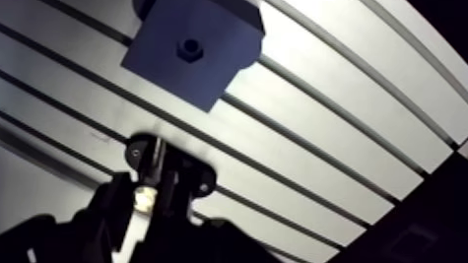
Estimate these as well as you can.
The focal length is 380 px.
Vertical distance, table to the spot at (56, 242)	24 cm.
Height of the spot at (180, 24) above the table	7 cm.
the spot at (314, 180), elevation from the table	0 cm.
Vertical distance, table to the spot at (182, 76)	7 cm.
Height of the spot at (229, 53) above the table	7 cm.
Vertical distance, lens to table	31 cm.
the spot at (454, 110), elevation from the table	0 cm.
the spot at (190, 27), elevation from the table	7 cm.
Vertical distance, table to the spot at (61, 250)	25 cm.
